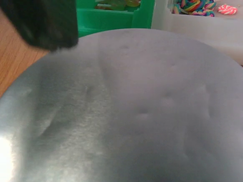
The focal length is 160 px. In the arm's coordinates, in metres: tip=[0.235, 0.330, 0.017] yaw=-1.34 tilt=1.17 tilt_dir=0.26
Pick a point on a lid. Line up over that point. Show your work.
Lid: at (138, 121)
Where the gripper would land: (135, 157)
Offset right in the image ≈ 0.003 m
Offset up in the image ≈ -0.013 m (measured in the arm's xy plane; from this camera angle, the point appears above the landing spot)
Image right, in the arm's axes = (cos(yaw), sin(yaw)) = (cos(-1.34), sin(-1.34)) = (0.229, -0.973)
Image up, in the arm's axes = (-sin(yaw), cos(yaw)) = (0.973, 0.229)
Move = offset right × image right + offset up × image up = 0.003 × (0.229, -0.973) + (-0.013) × (0.973, 0.229) = (-0.012, -0.006) m
Target = tip + move = (0.235, 0.330) + (-0.012, -0.006) = (0.223, 0.324) m
Length of the move = √((-0.012)² + (-0.006)²) = 0.013 m
Lined up before moving (within 0.02 m)? 0.013 < 0.02, so yes
